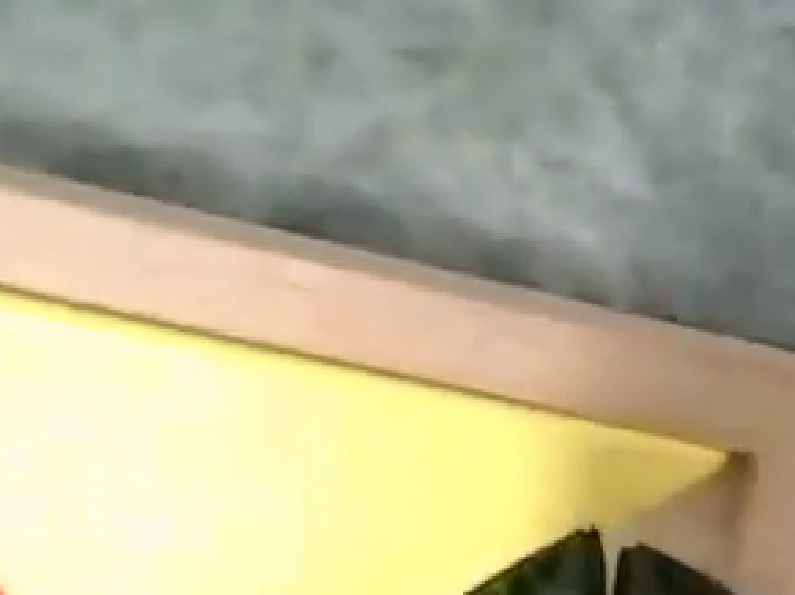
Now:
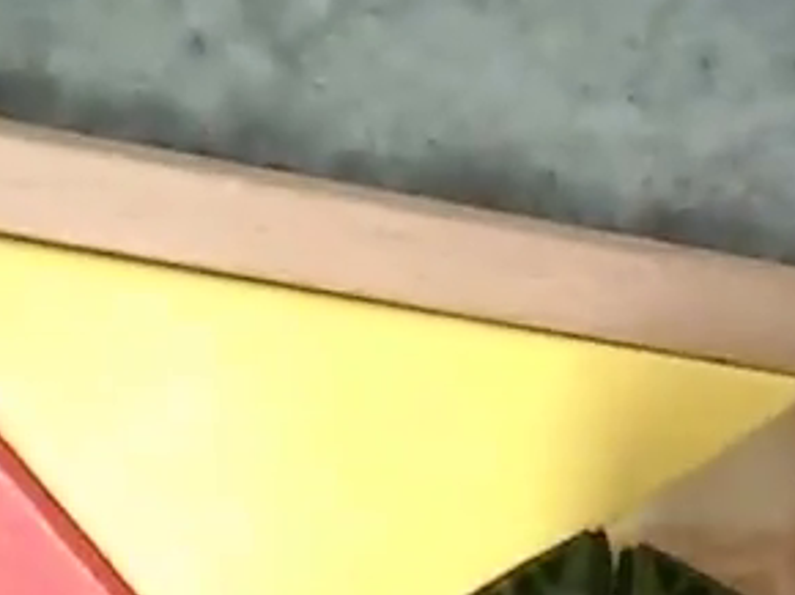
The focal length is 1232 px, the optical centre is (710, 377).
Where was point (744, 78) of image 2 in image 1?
[364, 70]
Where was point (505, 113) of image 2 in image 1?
[118, 116]
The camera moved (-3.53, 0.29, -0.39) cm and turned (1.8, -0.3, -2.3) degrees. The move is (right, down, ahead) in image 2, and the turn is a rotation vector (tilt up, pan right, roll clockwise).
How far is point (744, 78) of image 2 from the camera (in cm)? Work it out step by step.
Same point in image 1: (364, 70)
Lens distortion: small
Corrected for the turn = (364, 70) rotated by (-1.8, 0.3, 2.3) degrees = (385, 98)
Parallax in x = 385 - 744 = -359 px
Pixels from centre = 385 - 710 = -325 px
Depth = (focal length * move right - pixels from centre * move ahead) / parallax = (1232 * (-3.53) - (-325) * (-0.39)) / (-359) = (-4348.96 - 126.75) / (-359) = -4475.71 / (-359) = 12.5 cm
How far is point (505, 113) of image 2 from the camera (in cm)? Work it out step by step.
Same point in image 1: (118, 116)
Lens distortion: small
Corrected for the turn = (118, 116) rotated by (-1.8, 0.3, 2.3) degrees = (140, 134)
Parallax in x = 140 - 505 = -365 px
Pixels from centre = 140 - 710 = -570 px
Depth = (focal length * move right - pixels from centre * move ahead) / parallax = (1232 * (-3.53) - (-570) * (-0.39)) / (-365) = (-4348.96 - 222.3) / (-365) = -4571.26 / (-365) = 12.5 cm
